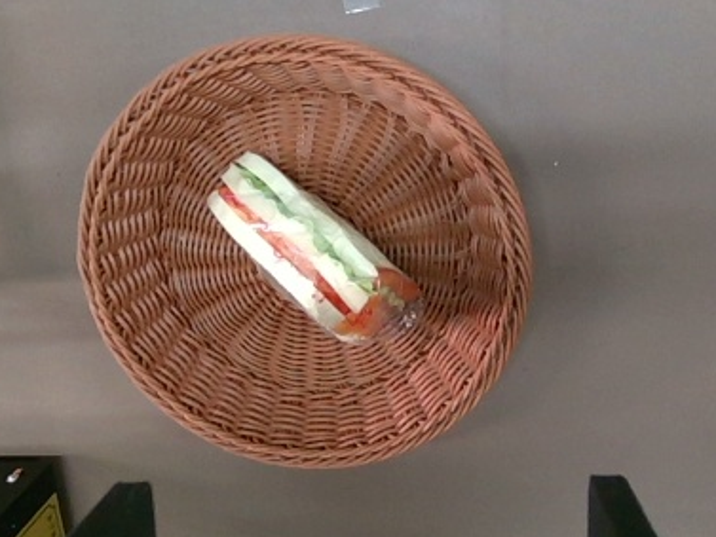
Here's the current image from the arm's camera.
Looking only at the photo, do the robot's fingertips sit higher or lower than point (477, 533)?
higher
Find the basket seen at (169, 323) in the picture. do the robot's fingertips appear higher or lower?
lower
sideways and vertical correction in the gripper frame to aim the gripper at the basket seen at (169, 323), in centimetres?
16.7 left, 8.3 down
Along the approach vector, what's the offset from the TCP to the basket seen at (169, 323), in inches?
14.1
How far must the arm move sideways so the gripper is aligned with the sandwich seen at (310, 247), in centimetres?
5.1 left
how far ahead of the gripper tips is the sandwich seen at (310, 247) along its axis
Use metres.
0.268
